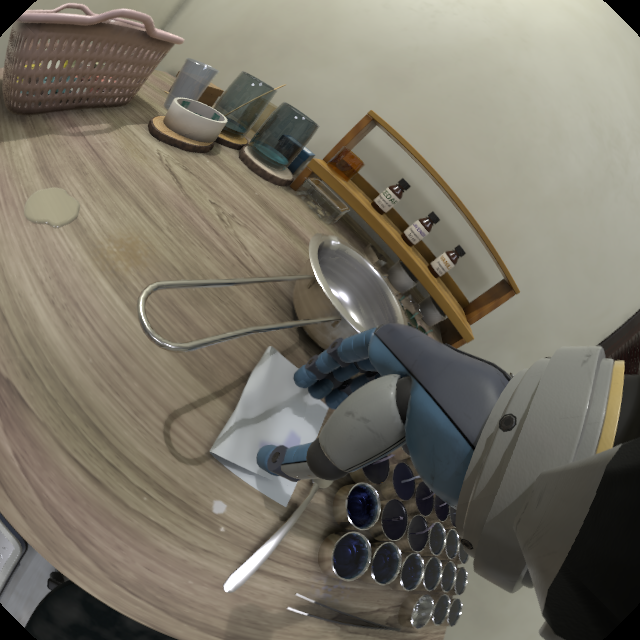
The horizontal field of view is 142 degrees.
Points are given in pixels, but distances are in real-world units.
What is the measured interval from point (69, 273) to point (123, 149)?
0.20 m

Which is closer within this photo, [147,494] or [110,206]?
[147,494]

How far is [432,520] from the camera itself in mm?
193

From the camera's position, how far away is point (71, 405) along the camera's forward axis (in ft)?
0.27

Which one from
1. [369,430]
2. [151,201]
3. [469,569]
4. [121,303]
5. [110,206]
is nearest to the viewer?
[369,430]

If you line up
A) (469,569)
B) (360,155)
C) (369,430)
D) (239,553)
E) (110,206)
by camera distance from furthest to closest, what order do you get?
(469,569), (360,155), (110,206), (239,553), (369,430)

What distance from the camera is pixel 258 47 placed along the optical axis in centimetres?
39.0

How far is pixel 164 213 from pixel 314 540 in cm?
29.0

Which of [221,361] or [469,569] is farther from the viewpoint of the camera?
[469,569]

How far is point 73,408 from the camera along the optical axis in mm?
82

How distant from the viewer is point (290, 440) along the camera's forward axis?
0.16 m

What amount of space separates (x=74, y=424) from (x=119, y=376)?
0.129ft

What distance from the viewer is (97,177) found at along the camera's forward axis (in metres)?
0.15

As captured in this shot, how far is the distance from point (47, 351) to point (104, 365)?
0.124ft

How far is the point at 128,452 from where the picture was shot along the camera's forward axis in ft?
0.30

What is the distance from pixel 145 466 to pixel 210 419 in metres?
0.05

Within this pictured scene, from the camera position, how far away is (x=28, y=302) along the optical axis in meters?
0.08

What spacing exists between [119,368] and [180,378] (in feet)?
0.13

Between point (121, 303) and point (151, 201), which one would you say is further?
point (151, 201)

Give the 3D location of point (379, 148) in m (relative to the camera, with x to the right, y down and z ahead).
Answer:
(0.135, -0.390, 0.485)

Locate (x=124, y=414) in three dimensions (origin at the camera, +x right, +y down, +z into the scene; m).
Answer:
(-0.103, 0.050, 0.102)

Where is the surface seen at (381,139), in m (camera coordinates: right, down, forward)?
(0.139, -0.408, 0.472)

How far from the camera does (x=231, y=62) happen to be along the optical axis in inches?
16.76
